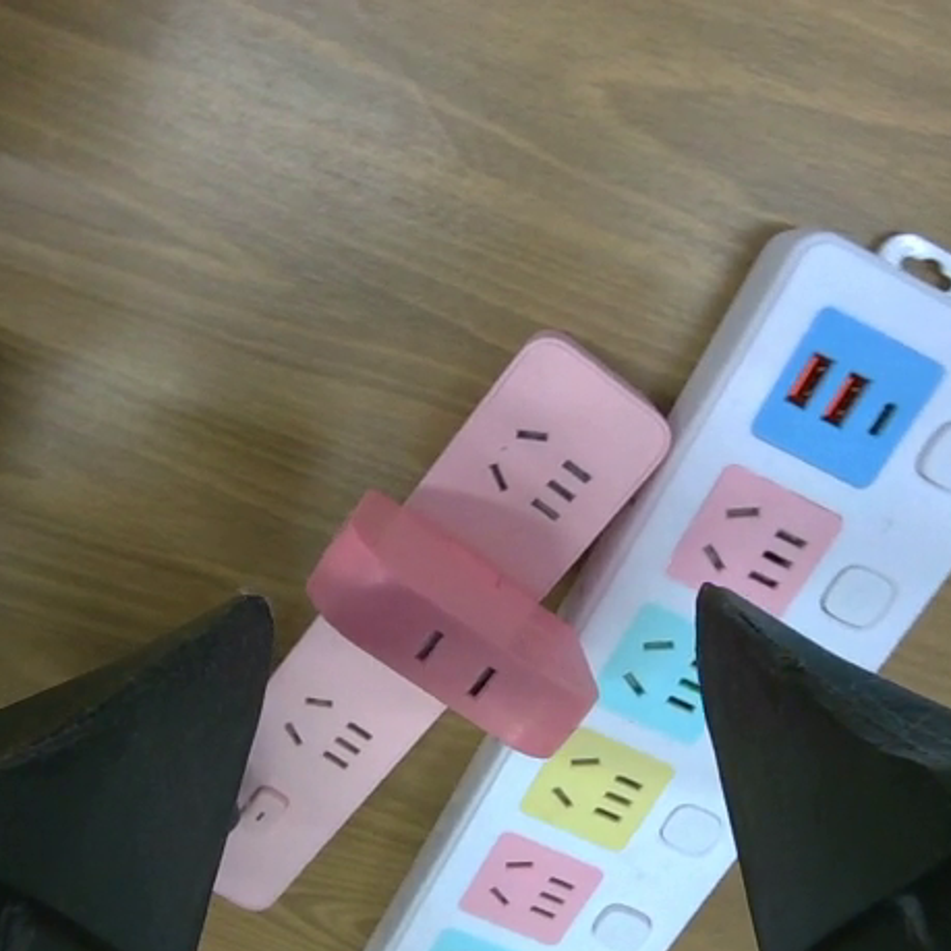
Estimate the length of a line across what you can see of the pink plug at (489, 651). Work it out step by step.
Real size: about 6.1 cm
Endpoints: (333, 541), (582, 716)
Size in pixels = sqrt((582 - 333)^2 + (716 - 541)^2) = 304 px
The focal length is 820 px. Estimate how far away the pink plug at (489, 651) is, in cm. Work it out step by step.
Depth = focal length * real size / size in pixels = 820 * 6.1 / 304 = 16.5 cm
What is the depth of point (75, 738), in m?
0.083
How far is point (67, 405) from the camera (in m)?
0.234
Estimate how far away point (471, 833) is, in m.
0.239
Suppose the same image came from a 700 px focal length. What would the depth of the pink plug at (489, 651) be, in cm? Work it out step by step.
Depth = focal length * real size / size in pixels = 700 * 6.1 / 304 = 14.0 cm
